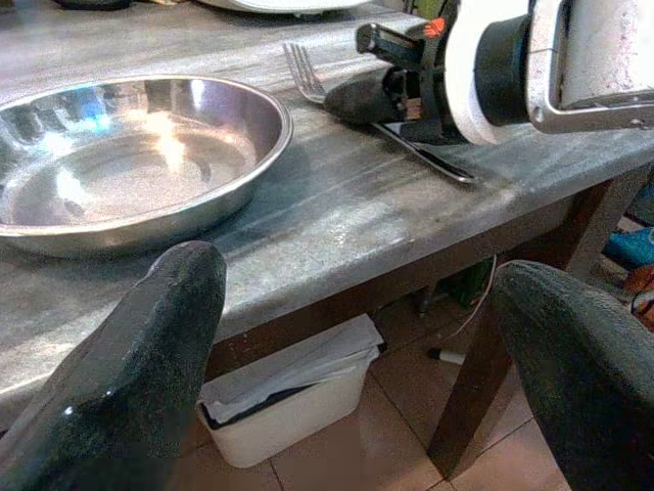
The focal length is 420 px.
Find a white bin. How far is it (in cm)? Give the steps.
Position in the image: (297, 404)
Edges: (210, 434), (378, 350)
Size in pixels = √((378 − 210)² + (434 − 350)²) = 188 px
Real size ≈ 30.2 cm
Depth = focal length × real size / size in pixels = 420 × 30.2 / 188 = 67.5 cm
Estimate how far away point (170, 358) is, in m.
0.07
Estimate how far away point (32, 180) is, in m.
0.20
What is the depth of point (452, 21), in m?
0.17
